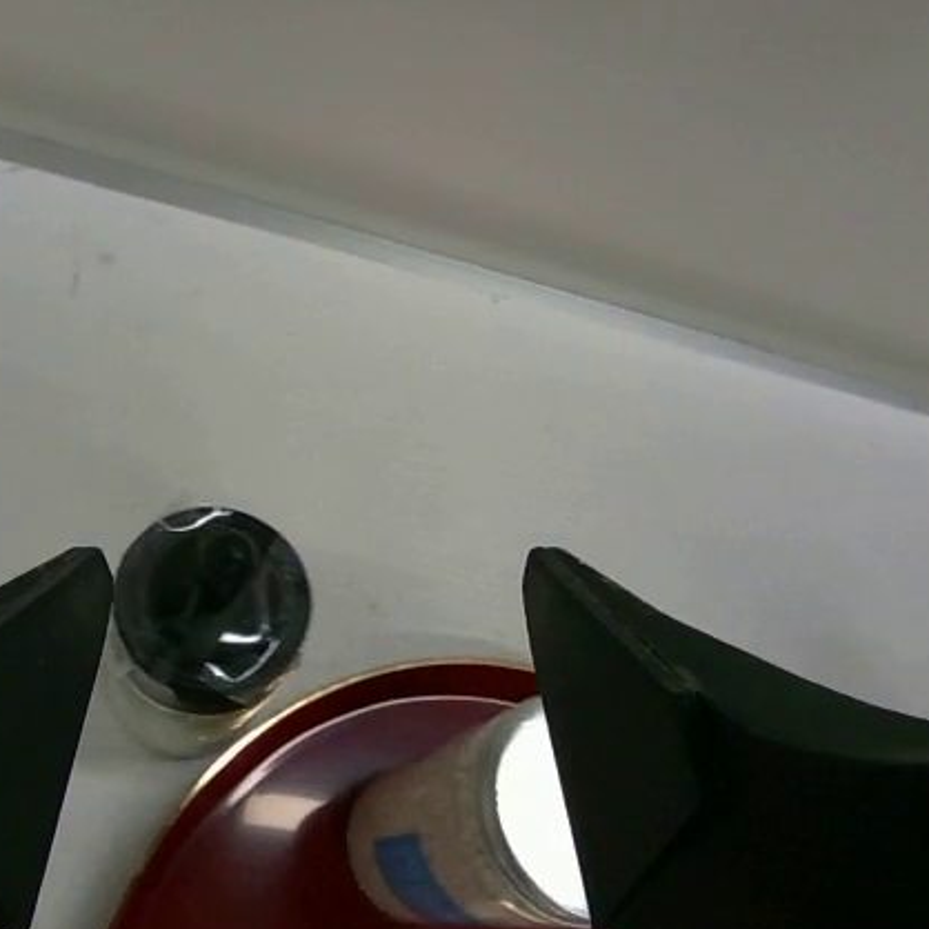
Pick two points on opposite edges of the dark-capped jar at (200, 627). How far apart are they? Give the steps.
True size ≈ 6.0 cm
Endpoints: (127, 553), (268, 695)
Size in pixels = √((268 - 127)² + (695 - 553)²) = 200 px
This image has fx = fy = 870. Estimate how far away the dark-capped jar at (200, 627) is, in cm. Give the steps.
Depth = focal length · true size / size in pixels = 870 · 6.0 / 200 = 26.1 cm
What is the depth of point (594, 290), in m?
0.514
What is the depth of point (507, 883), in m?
0.219
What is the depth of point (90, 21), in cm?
40.9
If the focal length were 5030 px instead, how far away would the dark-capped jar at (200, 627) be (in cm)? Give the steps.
Depth = focal length · true size / size in pixels = 5030 · 6.0 / 200 = 150.9 cm
